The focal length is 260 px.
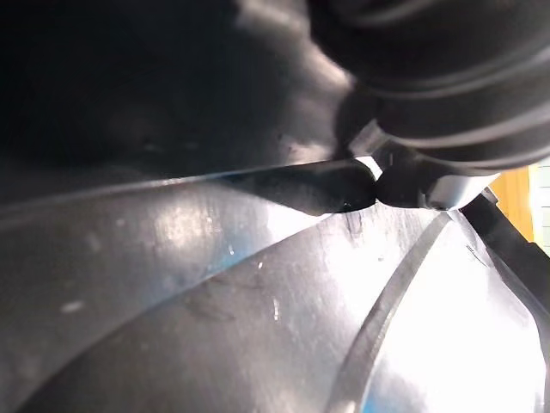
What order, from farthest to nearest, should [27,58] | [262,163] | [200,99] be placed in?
[262,163], [200,99], [27,58]

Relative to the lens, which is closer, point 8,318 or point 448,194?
point 8,318

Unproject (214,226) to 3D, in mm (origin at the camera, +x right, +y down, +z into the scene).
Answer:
(-21, 4, 80)

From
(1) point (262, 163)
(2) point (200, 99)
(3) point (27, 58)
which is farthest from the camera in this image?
(1) point (262, 163)

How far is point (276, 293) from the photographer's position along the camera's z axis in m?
0.09

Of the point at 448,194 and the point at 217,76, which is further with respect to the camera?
the point at 448,194

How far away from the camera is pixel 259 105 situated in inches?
3.02

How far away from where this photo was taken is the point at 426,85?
0.06 m

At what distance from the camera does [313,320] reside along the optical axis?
0.09 metres

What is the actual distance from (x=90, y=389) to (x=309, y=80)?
0.290ft

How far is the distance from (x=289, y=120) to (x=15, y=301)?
80 mm

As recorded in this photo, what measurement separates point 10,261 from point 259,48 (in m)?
0.07

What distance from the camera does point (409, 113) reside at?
70 mm

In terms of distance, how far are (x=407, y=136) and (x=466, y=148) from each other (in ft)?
0.05

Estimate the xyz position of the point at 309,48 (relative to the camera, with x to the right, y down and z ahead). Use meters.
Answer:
(0.006, -0.041, 0.064)

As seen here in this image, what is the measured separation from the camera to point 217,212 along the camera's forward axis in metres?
0.08

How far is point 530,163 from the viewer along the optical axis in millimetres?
69

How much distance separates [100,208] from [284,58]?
5.9cm

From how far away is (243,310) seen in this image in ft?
0.25

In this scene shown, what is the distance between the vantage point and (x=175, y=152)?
70mm

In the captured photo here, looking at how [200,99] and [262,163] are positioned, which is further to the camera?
[262,163]

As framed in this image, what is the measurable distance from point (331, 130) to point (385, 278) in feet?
0.22

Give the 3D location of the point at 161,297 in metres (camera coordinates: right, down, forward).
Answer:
(-0.031, 0.020, 0.065)
